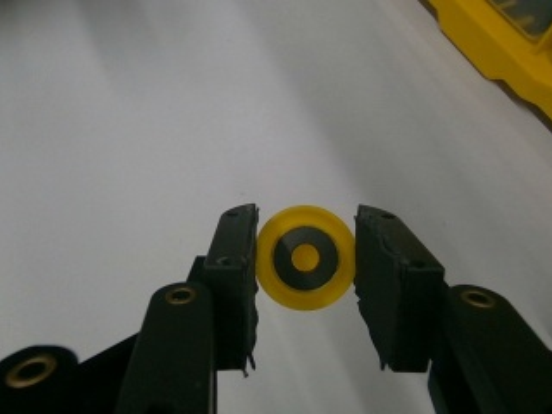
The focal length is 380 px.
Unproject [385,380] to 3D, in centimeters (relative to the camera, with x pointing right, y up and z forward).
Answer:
(4.7, -7.4, 16.1)

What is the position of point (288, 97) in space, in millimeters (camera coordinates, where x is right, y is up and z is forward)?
(8, 67, 229)

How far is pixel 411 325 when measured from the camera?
0.069 metres

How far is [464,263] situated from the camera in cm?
18.2

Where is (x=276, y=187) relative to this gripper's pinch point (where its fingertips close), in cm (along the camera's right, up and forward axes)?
(-0.6, 1.7, 9.0)

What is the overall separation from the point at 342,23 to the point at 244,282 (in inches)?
9.31

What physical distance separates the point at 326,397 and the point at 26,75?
0.867 feet

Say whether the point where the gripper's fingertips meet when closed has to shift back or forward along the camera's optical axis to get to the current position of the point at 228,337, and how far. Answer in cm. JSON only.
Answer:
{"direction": "back", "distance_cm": 4.0}

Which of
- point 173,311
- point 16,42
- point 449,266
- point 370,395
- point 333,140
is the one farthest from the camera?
point 16,42

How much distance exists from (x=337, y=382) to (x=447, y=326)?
0.370ft

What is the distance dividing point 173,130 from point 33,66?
11.5 centimetres

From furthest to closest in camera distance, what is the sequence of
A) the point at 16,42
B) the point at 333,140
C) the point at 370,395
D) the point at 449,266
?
the point at 16,42 > the point at 333,140 > the point at 449,266 > the point at 370,395

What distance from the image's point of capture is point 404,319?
0.069 meters

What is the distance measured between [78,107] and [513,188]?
0.835ft

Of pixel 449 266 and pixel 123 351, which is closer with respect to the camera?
pixel 123 351

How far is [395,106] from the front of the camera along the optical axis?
0.734 ft

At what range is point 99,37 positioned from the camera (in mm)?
255

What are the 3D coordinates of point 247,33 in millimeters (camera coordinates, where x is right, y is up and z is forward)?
(-19, 118, 253)

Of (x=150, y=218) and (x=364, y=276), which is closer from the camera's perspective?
(x=364, y=276)

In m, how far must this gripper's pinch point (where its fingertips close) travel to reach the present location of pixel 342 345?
0.082

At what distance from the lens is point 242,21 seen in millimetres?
258

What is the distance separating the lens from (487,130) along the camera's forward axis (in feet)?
0.706

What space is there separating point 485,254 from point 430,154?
6.0 cm

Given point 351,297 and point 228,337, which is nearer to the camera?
point 228,337

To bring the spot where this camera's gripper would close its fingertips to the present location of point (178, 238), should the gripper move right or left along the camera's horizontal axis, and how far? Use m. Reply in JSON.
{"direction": "left", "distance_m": 0.056}

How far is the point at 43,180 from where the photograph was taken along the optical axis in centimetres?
20.8

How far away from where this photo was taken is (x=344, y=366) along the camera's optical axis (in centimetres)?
16.4
